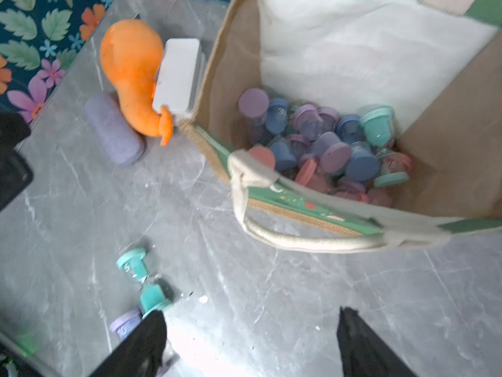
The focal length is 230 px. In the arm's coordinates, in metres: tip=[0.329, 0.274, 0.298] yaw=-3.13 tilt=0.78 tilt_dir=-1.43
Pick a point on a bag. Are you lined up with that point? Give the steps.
Bag: pixel (477, 140)
Where the gripper would land if it went straight down: (267, 284)
Offset right in the picture: about 0.189 m
Offset up in the picture: about 0.123 m
Picture right, in the arm's axes = (cos(yaw), sin(yaw)) = (cos(-3.13), sin(-3.13)) = (-1.000, -0.012)
Picture up, in the arm's axes = (-sin(yaw), cos(yaw)) = (0.012, -1.000)
Move = offset right * picture right + offset up * picture up = 0.189 * (-1.000, -0.012) + 0.123 * (0.012, -1.000) = (-0.188, -0.125) m
Goal = tip + move = (0.329, 0.274) + (-0.188, -0.125) = (0.141, 0.149) m
Distance to move = sqrt((-0.188)^2 + (-0.125)^2) = 0.226 m
Lined up (within 0.02 m)? 0.226 >= 0.02, so no
